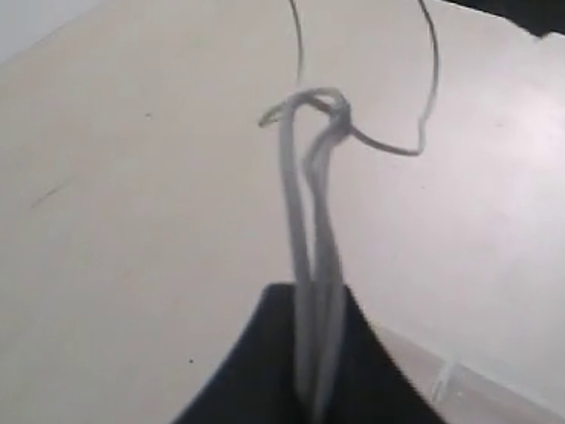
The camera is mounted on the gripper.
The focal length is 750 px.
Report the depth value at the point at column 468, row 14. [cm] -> Approximately 80.0 centimetres.
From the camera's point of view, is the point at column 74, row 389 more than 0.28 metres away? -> Yes
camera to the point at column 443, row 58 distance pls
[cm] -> It's roughly 73.0 centimetres from the lens.
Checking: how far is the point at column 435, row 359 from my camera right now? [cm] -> Maybe 46.9 centimetres.
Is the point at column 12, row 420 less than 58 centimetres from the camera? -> Yes
